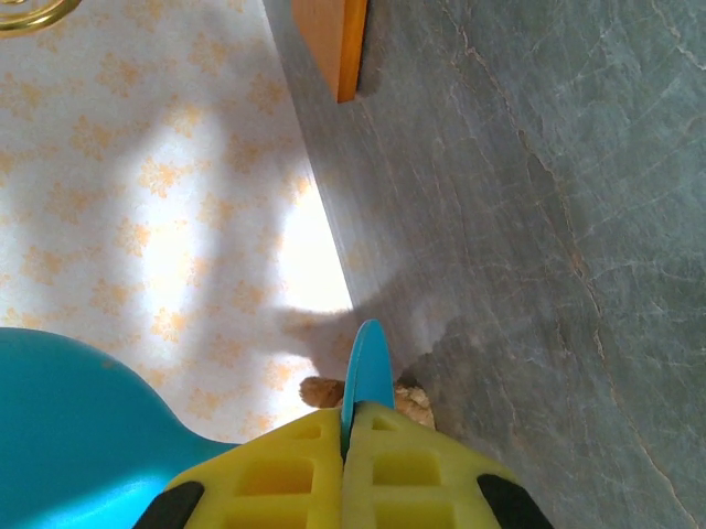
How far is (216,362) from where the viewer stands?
2.281 ft

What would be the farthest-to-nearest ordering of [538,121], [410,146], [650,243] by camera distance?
1. [410,146]
2. [538,121]
3. [650,243]

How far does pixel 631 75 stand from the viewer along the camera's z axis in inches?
5.91

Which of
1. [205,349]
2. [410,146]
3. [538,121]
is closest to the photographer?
[538,121]

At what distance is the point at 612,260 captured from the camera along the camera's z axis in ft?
0.61

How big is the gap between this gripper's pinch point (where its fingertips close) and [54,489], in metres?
0.08

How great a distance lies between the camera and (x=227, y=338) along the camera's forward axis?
694mm

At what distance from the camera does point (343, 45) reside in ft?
1.11

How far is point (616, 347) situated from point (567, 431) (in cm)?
8.7

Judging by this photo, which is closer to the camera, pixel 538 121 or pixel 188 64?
pixel 538 121

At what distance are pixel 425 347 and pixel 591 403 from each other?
9.02 inches

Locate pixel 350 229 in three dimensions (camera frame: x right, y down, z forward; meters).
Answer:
(0.003, -0.048, 0.580)

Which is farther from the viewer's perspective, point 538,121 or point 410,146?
point 410,146

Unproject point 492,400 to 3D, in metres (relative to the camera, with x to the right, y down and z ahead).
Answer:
(0.116, 0.108, 0.346)

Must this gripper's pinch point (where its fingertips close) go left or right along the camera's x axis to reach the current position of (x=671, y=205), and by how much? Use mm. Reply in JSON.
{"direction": "right", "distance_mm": 114}

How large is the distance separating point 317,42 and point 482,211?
23.1cm

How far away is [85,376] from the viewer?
0.405ft

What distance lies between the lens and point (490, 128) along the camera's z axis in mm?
233

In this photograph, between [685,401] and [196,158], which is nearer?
[685,401]

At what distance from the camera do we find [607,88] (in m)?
0.16

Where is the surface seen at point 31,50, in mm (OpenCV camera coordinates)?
(-406, -277, 552)

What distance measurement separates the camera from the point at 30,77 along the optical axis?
0.56 m

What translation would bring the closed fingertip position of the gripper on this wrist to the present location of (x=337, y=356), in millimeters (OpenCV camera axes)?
(-20, 123, 659)

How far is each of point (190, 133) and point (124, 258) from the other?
205mm

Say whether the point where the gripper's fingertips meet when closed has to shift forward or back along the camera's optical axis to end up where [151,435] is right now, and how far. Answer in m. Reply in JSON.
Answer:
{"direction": "forward", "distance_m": 0.024}

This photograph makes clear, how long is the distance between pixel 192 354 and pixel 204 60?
1.441 ft

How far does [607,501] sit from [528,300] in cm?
12.3
